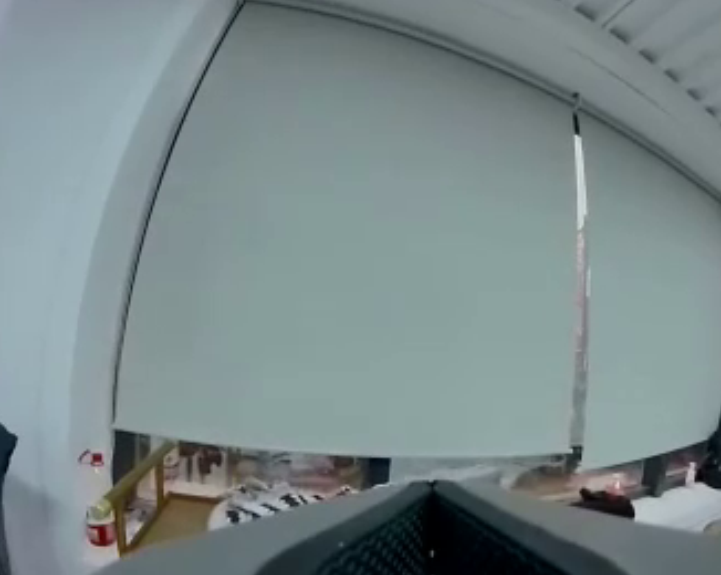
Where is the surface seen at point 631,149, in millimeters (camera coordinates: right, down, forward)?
(1546, -871, 1509)

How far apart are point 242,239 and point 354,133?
1.849 ft

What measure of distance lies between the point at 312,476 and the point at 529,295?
3.635 feet

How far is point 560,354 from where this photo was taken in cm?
120.0

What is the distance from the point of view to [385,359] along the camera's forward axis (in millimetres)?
1095

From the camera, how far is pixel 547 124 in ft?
4.599

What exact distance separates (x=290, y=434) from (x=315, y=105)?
1173 mm

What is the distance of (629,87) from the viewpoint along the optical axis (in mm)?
1322

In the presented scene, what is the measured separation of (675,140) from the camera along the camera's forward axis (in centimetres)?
147.9

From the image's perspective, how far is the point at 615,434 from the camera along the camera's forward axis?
1189mm

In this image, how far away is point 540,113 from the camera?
140.6 centimetres

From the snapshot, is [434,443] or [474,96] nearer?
[434,443]

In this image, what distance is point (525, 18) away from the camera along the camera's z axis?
1.208m

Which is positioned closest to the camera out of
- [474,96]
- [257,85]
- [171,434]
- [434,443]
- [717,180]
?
[171,434]

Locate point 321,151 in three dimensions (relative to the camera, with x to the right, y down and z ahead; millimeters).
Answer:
(-147, -489, 1190)

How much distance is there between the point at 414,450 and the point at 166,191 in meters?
1.220

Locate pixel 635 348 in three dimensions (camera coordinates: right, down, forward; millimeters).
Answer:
(1353, 286, 1286)

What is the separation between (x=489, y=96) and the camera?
4.490ft

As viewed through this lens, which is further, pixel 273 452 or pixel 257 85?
pixel 257 85

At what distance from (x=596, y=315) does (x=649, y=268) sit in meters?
0.551

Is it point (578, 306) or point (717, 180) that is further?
point (717, 180)

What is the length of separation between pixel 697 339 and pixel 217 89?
2836mm

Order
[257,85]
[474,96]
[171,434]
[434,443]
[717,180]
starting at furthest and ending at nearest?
[717,180]
[474,96]
[257,85]
[434,443]
[171,434]
